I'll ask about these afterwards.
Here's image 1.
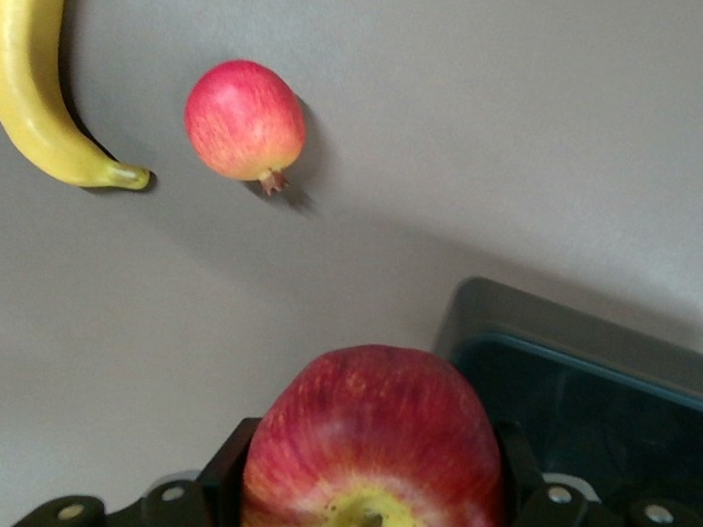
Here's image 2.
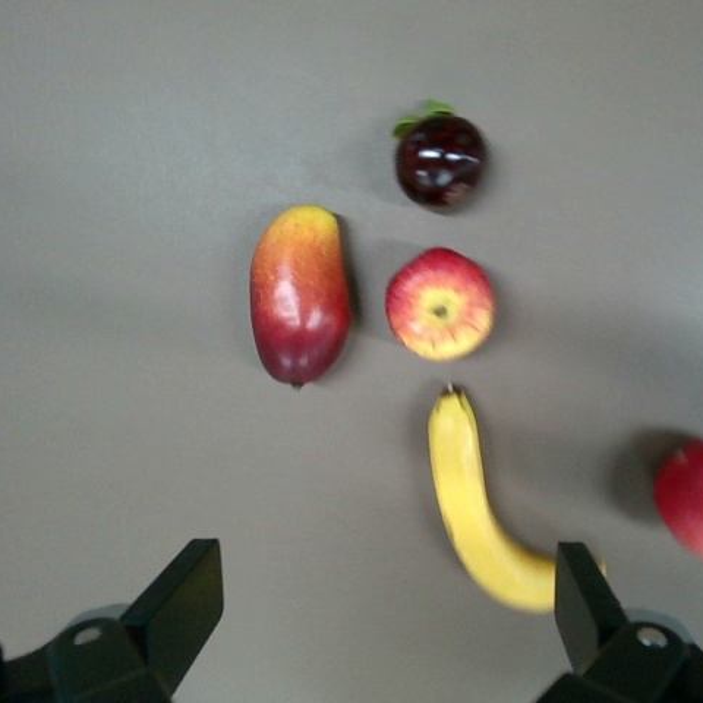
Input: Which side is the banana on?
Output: Right.
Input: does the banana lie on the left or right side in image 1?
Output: Left.
